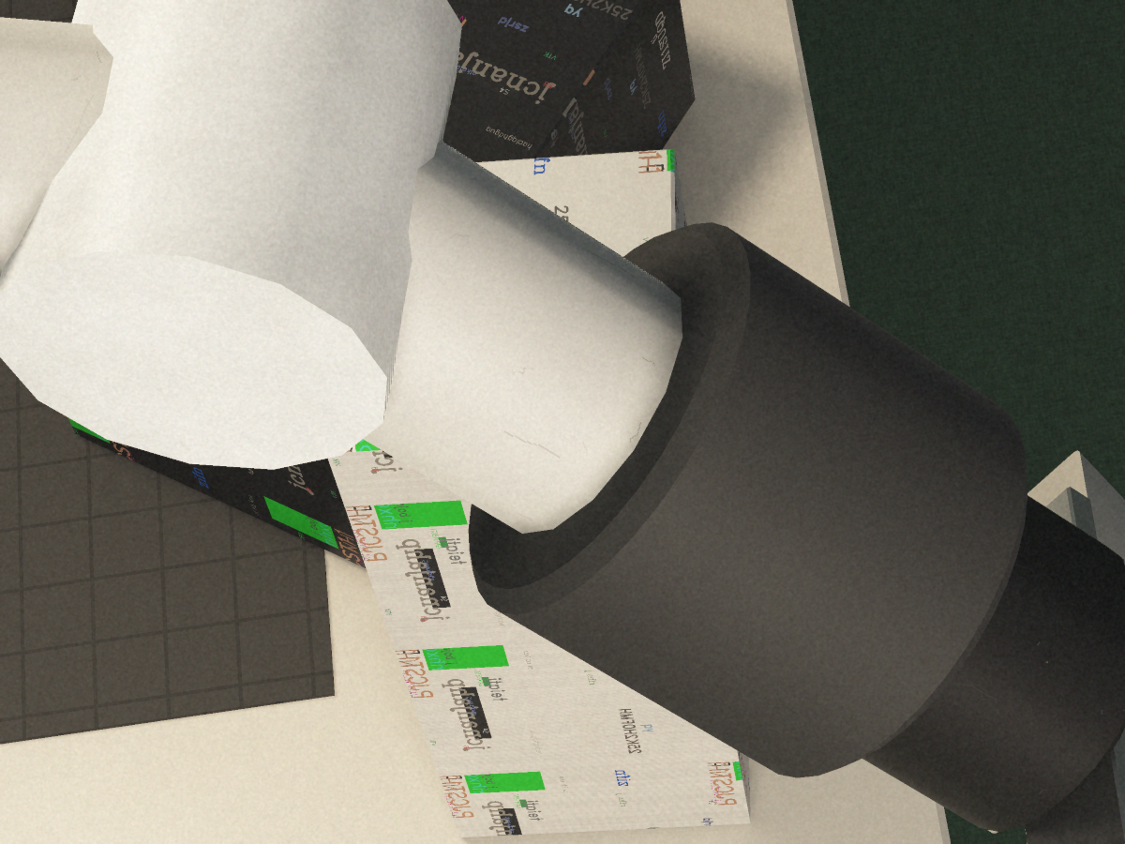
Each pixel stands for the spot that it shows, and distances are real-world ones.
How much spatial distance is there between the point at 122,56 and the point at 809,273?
475mm

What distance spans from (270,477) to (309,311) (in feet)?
1.39

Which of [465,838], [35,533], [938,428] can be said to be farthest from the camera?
[35,533]

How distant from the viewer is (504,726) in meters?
0.86

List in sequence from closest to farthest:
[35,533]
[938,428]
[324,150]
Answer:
[324,150], [938,428], [35,533]

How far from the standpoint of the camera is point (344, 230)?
0.52 m

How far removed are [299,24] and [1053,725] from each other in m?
0.17

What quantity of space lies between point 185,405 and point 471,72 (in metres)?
0.42

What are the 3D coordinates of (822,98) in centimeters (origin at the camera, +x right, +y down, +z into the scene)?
(15.6, -19.3, 215.1)

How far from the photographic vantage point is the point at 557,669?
831 millimetres

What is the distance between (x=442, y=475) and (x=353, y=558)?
391 millimetres

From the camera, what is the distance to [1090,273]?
206.3 centimetres

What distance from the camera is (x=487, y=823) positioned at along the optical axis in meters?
0.90

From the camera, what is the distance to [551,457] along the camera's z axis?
55.4cm

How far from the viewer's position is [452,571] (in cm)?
79.2

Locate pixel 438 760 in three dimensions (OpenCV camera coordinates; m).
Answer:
(-0.030, 0.082, 0.872)

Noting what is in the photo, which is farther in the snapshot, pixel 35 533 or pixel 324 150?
pixel 35 533

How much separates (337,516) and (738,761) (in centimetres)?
13.2

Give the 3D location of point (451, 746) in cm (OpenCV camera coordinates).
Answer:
(-2.7, 7.8, 86.6)

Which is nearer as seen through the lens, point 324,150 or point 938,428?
point 324,150

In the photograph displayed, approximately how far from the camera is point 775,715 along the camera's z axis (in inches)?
22.51

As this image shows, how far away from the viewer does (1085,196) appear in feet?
6.86

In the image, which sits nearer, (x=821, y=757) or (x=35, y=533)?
(x=821, y=757)
